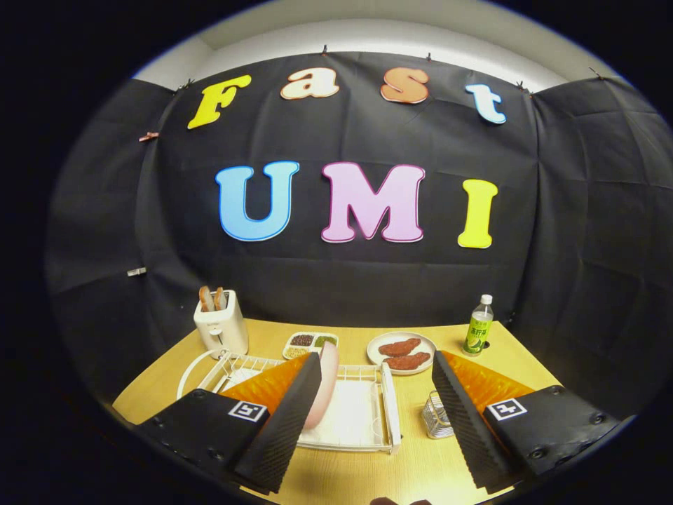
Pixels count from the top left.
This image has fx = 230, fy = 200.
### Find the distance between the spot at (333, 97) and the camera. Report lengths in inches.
27.1 inches.

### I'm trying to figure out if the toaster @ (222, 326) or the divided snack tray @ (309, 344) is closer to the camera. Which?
The toaster.

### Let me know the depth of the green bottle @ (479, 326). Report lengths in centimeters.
49.0 centimeters.

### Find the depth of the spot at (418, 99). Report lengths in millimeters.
674 millimeters.

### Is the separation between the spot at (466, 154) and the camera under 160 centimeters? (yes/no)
Yes.

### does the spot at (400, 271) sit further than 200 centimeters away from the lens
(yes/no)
No.

